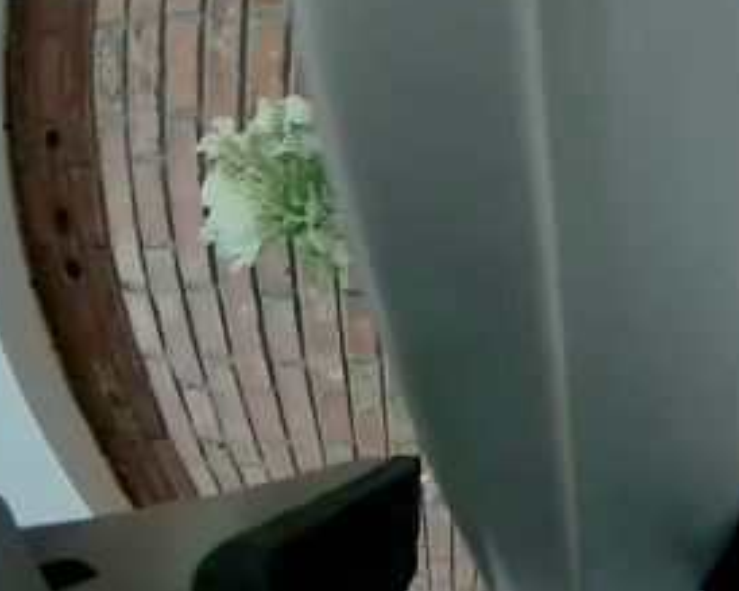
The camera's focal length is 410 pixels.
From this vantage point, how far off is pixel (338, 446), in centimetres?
Depth: 77.0 centimetres.
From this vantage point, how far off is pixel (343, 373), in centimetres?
Depth: 69.0 centimetres.
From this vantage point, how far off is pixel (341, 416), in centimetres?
Depth: 73.4 centimetres.
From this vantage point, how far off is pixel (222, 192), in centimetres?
Depth: 38.1 centimetres.
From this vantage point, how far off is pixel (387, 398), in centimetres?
Depth: 70.5 centimetres.
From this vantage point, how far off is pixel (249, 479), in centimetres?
Depth: 83.6 centimetres.
